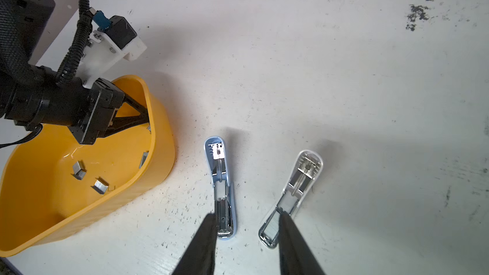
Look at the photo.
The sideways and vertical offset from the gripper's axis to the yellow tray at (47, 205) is 30.7 centimetres to the left and 17.3 centimetres down.
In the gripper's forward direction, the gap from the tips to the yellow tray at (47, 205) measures 15.0 centimetres.
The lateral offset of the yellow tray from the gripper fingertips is 30.7 centimetres to the left.
